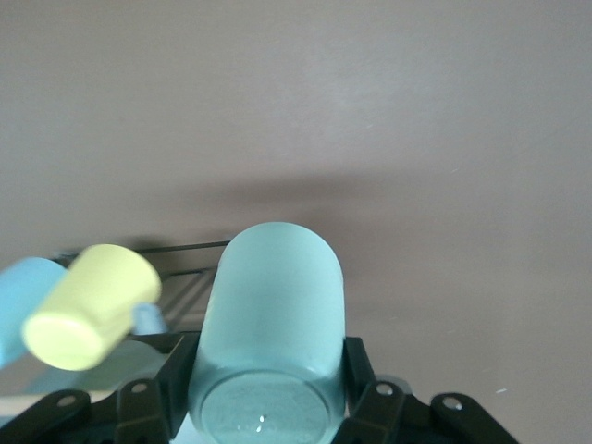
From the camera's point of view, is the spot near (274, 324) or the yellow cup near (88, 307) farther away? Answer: yellow cup
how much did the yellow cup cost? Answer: I can't tell the yellow cup's price from a photo.
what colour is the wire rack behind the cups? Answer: The wire rack looks black or very dark.
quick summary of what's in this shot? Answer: A pale blue cup sits upside down near the black gripper parts, with a yellow cup, other blue items and a dark wire rack to the left, against a plain greyish surface.
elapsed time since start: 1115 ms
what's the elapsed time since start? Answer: 1115 ms
